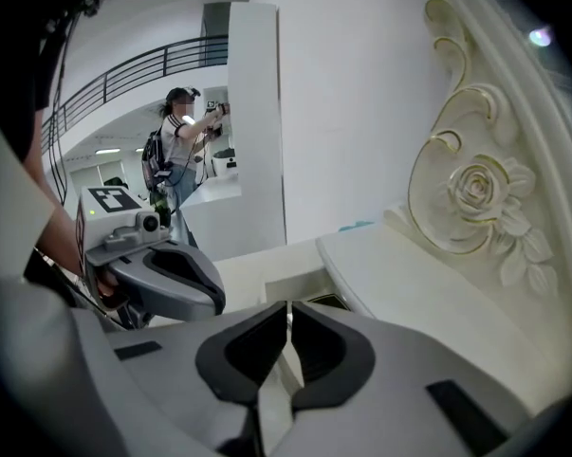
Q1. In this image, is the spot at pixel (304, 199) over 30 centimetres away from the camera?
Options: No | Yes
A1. Yes

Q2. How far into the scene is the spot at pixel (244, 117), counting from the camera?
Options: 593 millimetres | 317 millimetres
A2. 593 millimetres

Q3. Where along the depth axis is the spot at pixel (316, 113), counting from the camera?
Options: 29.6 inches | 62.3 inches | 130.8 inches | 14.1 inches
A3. 14.1 inches

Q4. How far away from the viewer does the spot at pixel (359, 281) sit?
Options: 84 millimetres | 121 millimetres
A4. 121 millimetres

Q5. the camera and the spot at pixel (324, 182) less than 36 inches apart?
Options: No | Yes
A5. Yes

